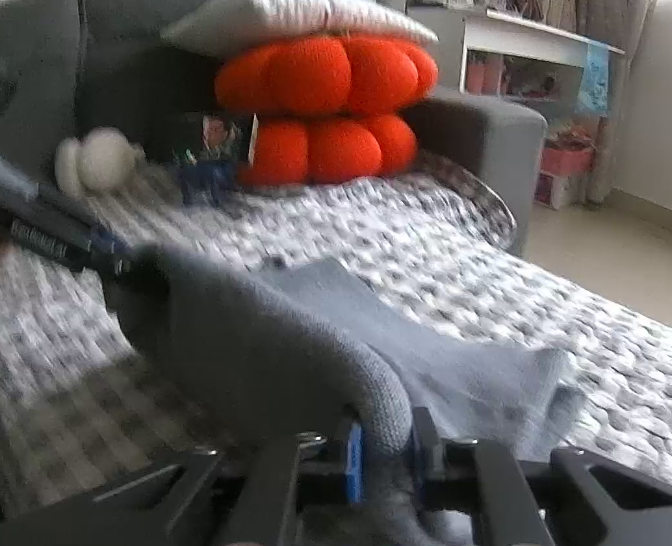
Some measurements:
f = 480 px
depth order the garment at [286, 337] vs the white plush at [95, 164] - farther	the white plush
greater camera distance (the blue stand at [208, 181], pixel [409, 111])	pixel [409, 111]
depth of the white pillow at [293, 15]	689 millimetres
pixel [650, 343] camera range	371 millimetres
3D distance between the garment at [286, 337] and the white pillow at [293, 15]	673 millimetres
